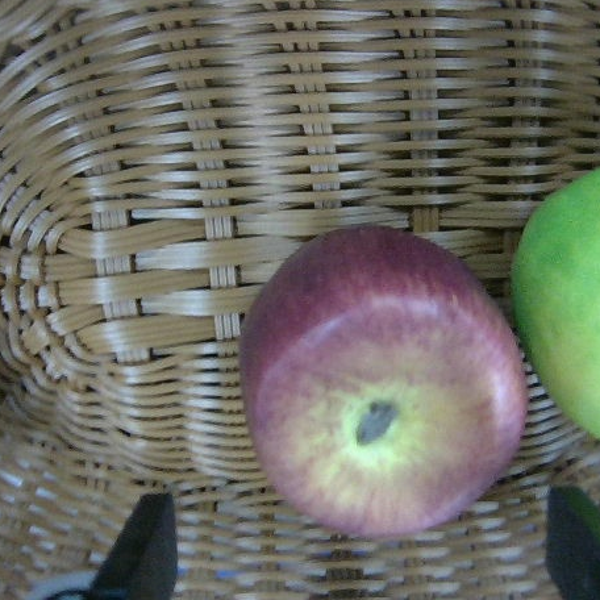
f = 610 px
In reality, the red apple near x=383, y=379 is 2.6 inches wide.
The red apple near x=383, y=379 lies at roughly 5.5 inches from the camera.
